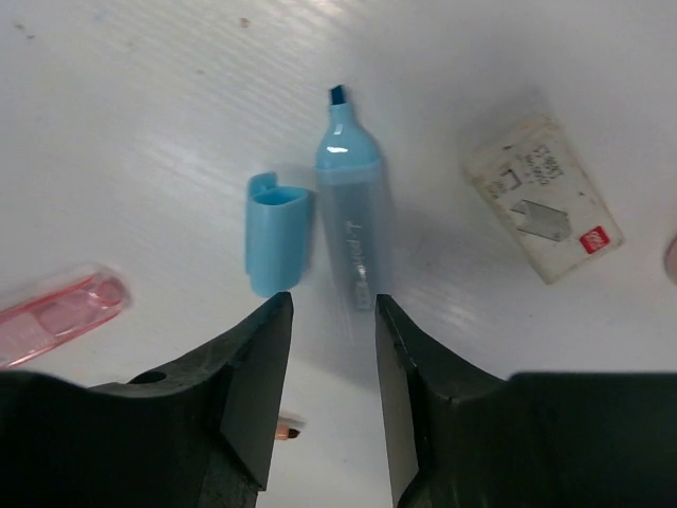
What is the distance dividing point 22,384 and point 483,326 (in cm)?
17.3

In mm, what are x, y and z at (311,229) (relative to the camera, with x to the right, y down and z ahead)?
(-14, -9, 166)

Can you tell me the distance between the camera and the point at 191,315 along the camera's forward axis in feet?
0.622

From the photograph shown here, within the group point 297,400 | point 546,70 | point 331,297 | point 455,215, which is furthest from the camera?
point 297,400

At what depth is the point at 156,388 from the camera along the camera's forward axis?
66 mm

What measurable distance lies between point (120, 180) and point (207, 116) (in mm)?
46

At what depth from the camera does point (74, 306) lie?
0.591 ft

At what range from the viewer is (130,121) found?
15.1 cm

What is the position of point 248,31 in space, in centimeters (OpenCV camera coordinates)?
(-3.3, -7.2, 13.6)

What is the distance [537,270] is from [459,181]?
0.145 ft

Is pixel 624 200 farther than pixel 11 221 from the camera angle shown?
No

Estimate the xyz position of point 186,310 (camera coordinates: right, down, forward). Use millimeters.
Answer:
(-73, 27, 188)

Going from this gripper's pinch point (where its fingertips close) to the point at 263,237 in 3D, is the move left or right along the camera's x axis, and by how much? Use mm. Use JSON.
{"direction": "left", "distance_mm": 24}

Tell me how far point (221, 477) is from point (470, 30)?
139 millimetres

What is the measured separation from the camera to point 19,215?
17.2 centimetres

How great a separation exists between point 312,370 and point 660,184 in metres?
0.162

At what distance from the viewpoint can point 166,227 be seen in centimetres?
17.0

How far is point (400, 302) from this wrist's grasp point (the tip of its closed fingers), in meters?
0.041

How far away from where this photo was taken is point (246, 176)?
0.158 m

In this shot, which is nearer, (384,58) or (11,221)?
(384,58)

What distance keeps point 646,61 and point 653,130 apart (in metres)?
0.023

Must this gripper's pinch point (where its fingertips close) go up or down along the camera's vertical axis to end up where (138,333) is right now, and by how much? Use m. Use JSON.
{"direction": "down", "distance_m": 0.020}

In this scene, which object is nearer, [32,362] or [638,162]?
[638,162]

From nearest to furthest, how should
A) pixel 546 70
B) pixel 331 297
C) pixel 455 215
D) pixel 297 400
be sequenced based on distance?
pixel 546 70, pixel 455 215, pixel 331 297, pixel 297 400

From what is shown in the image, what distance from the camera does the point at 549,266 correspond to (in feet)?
0.494

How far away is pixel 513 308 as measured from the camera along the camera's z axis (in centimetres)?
17.6

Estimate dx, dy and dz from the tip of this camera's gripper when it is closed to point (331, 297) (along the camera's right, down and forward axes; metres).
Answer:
(-0.001, 0.001, 0.031)
